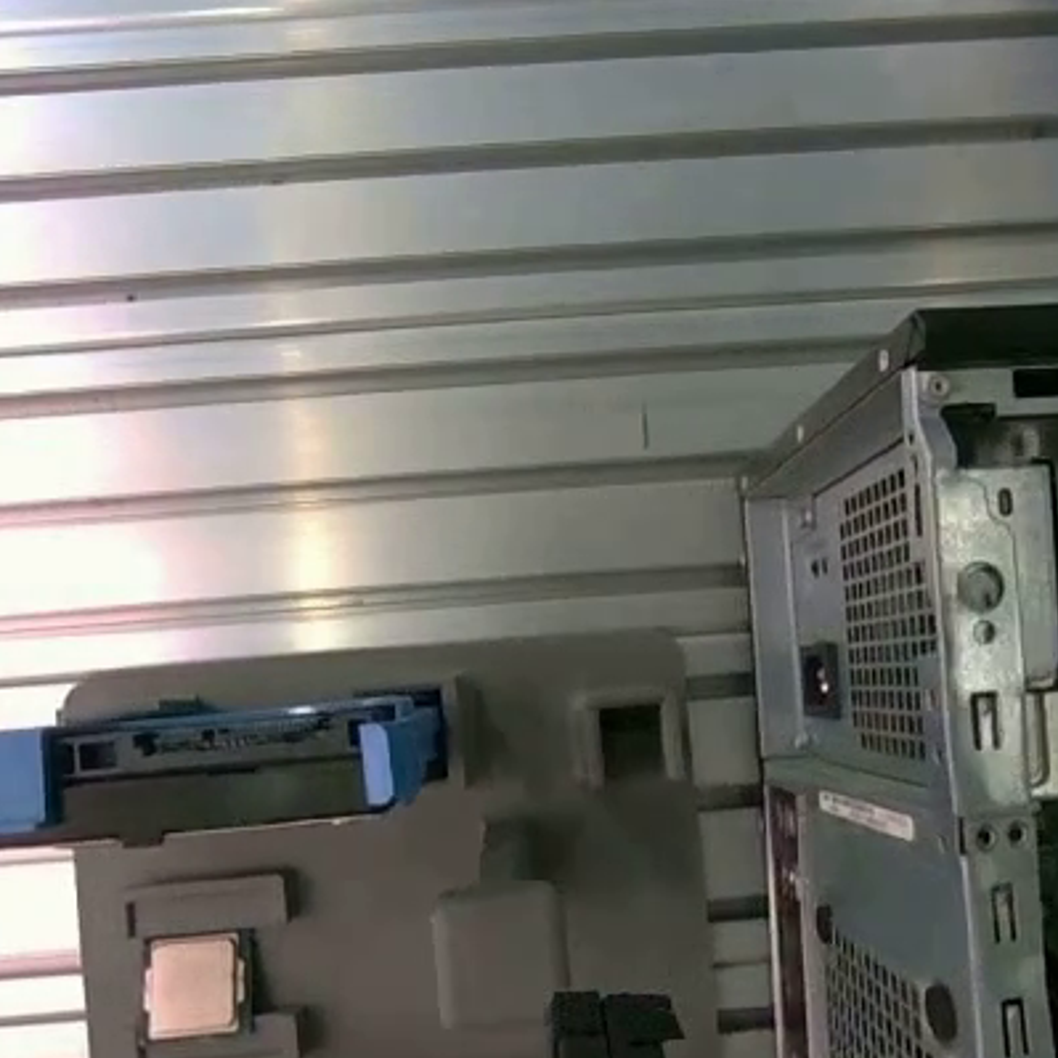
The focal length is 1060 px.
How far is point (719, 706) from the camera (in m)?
0.38
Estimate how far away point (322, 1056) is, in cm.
36.2
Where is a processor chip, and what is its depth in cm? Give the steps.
Location: (192, 982)
Opposite edges: (144, 987), (242, 987)
Apparent span = 242 - 144 = 98 px
True span: about 3.3 cm
Distance = focal length * true span / apparent span = 1060 * 3.3 / 98 = 35.7 cm
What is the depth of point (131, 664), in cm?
37.6
